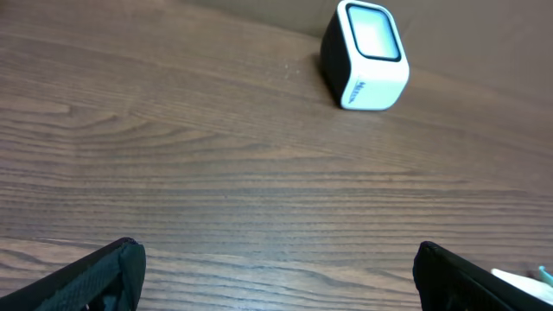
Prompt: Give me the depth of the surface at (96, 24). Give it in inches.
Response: 13.0 inches.

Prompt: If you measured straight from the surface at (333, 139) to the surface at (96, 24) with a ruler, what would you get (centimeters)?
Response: 31.2 centimeters.

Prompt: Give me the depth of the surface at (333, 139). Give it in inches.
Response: 12.7 inches.

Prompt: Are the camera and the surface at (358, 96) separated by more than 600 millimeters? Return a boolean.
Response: False

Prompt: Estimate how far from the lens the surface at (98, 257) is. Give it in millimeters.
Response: 78 millimeters.

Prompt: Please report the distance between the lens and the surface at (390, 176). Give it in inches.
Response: 12.3 inches.

